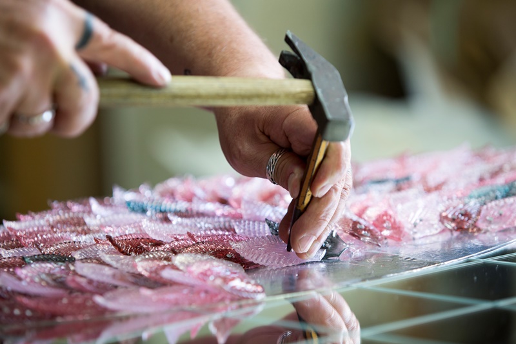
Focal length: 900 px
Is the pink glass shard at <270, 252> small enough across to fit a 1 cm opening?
Nope.
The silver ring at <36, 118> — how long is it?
Approx. 2.3 cm.
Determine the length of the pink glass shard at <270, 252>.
Approx. 6.4 cm.
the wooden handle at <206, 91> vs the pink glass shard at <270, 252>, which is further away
The pink glass shard.
